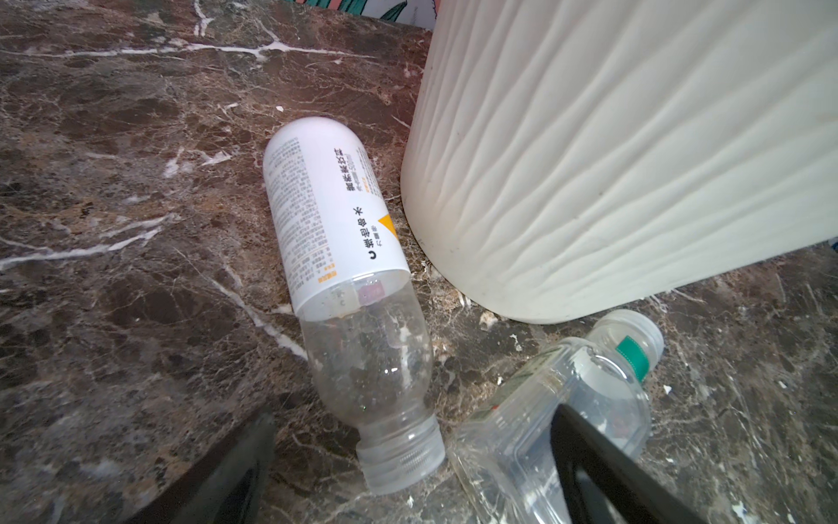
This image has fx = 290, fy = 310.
end effector advance needed to reach the white-labelled bottle @ (345, 264) = 0.062 meters
TCP correction for the white-labelled bottle @ (345, 264) = left: 0.030 meters, up: 0.020 meters
